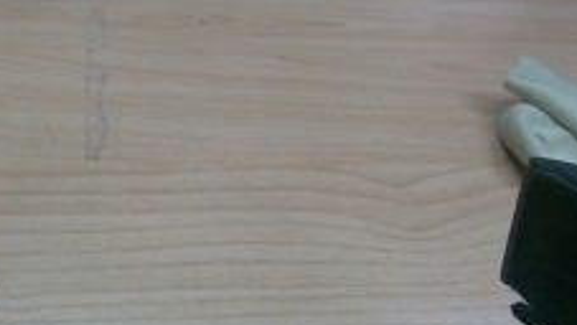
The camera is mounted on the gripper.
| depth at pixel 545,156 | 0.261 meters |
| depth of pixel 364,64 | 0.326 meters |
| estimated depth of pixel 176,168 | 0.215 meters |
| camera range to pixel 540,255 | 0.092 meters |
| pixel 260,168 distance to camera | 0.226 meters |
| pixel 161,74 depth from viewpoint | 0.273 meters |
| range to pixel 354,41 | 0.352 meters |
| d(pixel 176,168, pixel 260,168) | 0.034 meters |
